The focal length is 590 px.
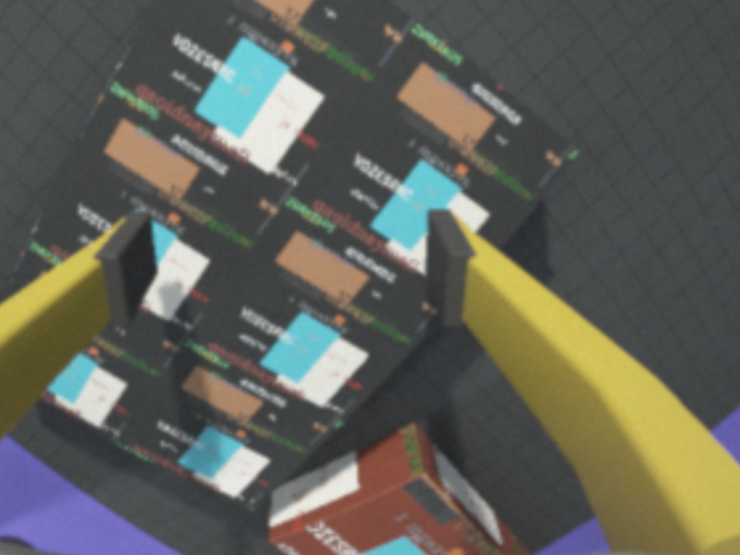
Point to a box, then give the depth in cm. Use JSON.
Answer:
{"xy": [389, 514], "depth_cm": 23.9}

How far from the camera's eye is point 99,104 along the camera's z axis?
154 mm

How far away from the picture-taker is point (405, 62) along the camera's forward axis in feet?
0.513

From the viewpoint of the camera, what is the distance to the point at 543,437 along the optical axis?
0.889 feet

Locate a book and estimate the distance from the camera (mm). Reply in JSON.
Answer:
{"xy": [273, 202], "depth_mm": 172}

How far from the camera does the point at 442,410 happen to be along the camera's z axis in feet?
0.841

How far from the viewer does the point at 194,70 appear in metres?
0.152

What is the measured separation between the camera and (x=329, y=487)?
0.252m

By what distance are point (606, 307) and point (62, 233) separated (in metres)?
0.213

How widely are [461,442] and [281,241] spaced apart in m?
0.143

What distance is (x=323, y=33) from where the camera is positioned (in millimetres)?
151

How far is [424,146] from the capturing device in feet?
0.552

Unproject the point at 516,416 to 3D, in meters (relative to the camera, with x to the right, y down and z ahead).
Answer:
(0.068, 0.065, 0.262)

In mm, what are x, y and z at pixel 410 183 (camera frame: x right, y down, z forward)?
(12, -28, 173)

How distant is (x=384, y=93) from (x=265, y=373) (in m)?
0.103
